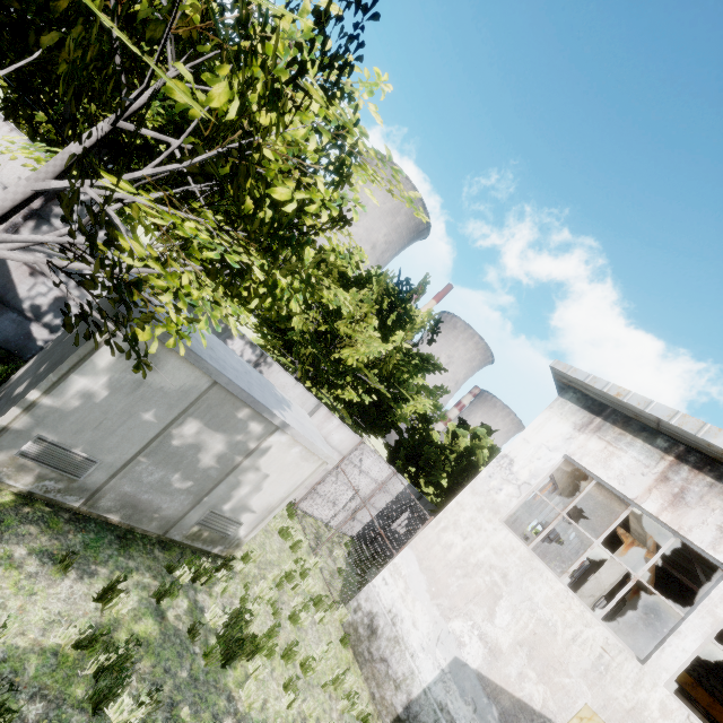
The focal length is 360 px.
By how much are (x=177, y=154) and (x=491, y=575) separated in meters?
10.9

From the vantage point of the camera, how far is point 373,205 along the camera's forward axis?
258 feet

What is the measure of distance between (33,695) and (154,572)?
2.57m

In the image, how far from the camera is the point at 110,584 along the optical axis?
5367mm

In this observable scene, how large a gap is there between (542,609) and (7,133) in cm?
1461

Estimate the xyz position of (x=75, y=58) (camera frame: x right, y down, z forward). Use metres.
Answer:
(-1.87, -1.98, 2.36)

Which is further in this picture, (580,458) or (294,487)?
(580,458)

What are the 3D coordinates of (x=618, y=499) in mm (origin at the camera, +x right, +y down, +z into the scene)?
(11092, 5972, 15602)

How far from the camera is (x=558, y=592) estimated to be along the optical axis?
332 inches

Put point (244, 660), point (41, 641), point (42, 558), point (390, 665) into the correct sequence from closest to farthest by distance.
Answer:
point (41, 641), point (42, 558), point (244, 660), point (390, 665)

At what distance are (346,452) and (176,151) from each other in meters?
12.0

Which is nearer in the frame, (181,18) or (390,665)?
(181,18)

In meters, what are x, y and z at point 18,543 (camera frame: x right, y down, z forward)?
(-4.90, 2.61, 5.16)

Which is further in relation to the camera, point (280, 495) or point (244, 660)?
point (280, 495)

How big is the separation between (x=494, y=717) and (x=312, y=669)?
4.03 meters

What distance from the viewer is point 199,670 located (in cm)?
592

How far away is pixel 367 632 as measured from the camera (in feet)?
32.8

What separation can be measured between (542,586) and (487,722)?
2998 mm

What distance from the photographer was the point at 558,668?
303 inches

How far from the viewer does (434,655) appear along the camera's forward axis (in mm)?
8914

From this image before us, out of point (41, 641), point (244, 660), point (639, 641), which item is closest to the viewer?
point (41, 641)

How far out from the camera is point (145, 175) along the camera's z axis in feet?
11.8

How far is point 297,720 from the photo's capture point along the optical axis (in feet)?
22.1
